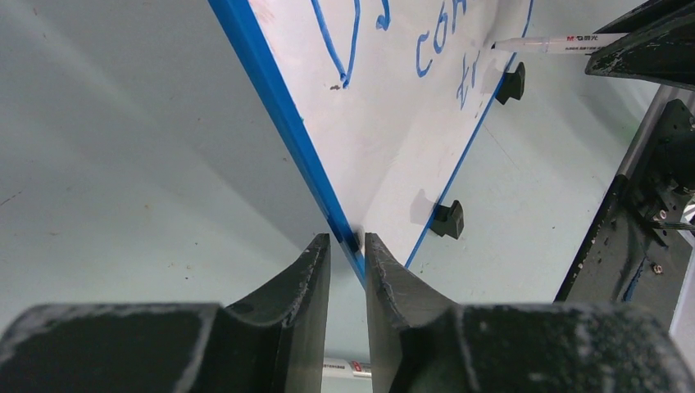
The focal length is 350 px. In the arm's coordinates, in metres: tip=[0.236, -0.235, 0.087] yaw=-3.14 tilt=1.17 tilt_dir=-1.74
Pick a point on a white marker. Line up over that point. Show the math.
White marker: at (570, 44)
Spot straight below the gripper: (346, 242)
Offset right in the picture ≈ 0.131 m
Offset up in the picture ≈ 0.119 m
Picture right, in the arm's axes = (cos(yaw), sin(yaw)) = (cos(-3.14), sin(-3.14)) = (-1.000, -0.002)
Picture up, in the arm's axes = (-sin(yaw), cos(yaw)) = (0.002, -1.000)
Move = offset right × picture right + offset up × picture up = 0.131 × (-1.000, -0.002) + 0.119 × (0.002, -1.000) = (-0.131, -0.119) m
Target = tip + move = (0.236, -0.235) + (-0.131, -0.119) = (0.105, -0.354) m
Length of the move = √((-0.131)² + (-0.119)²) = 0.177 m
Lined up to begin with (within 0.02 m)? 0.177 ≥ 0.02, so no
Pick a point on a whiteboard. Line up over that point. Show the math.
Whiteboard: at (374, 73)
Spot straight below the gripper: (346, 242)
Offset right in the picture ≈ -0.005 m (as if seen from straight overhead; perspective puts the point's pixel right of the landing spot)
Offset up in the picture ≈ 0.054 m
Picture right, in the arm's axes = (cos(yaw), sin(yaw)) = (cos(-3.14), sin(-3.14)) = (-1.000, -0.002)
Picture up, in the arm's axes = (-sin(yaw), cos(yaw)) = (0.002, -1.000)
Move = offset right × picture right + offset up × picture up = -0.005 × (-1.000, -0.002) + 0.054 × (0.002, -1.000) = (0.005, -0.054) m
Target = tip + move = (0.236, -0.235) + (0.005, -0.054) = (0.241, -0.289) m
Length of the move = √(0.005² + (-0.054)²) = 0.054 m
Lined up to begin with (within 0.02 m)? 0.054 ≥ 0.02, so no
